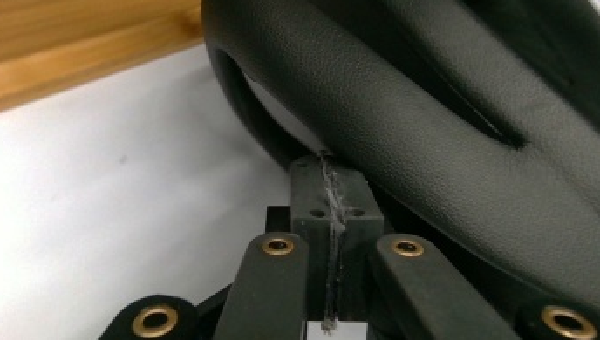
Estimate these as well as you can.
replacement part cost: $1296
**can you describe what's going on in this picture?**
a dark gripper with brass-coloured rings at its joints is reaching in from the bottom of the view. right by its closed tips is a black, leathery-looking item with curved straps or openings, resting on a white surface. a strip of light brown wood shows in the top left corner.

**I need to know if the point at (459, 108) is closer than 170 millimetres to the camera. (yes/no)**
Yes

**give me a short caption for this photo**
a dark gripper up close to a black, leathery-looking object.

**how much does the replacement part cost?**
the replacement part costs $1296.

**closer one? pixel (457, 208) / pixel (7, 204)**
Pixel (457, 208)

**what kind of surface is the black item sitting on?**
it's on a plain white surface with a bit of light brown wood along one edge.

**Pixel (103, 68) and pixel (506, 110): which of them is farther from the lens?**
Pixel (103, 68)

